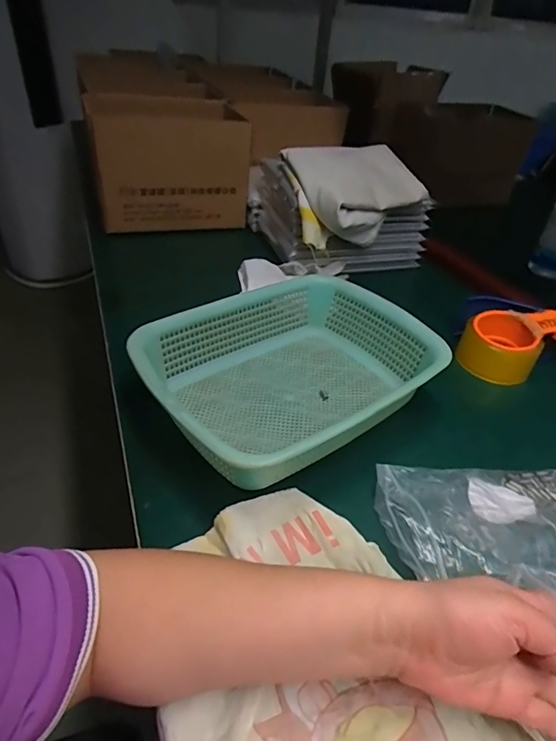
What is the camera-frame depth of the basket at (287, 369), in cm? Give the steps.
Edges: (183, 435), (408, 312)
True size across the line of sight ≈ 28.0 cm
Apparent size = √((408 − 183)² + (435 − 312)²) = 256 px
Focal length ≈ 450 px
Depth = focal length × true size / apparent size = 450 × 28.0 / 256 = 49.2 cm
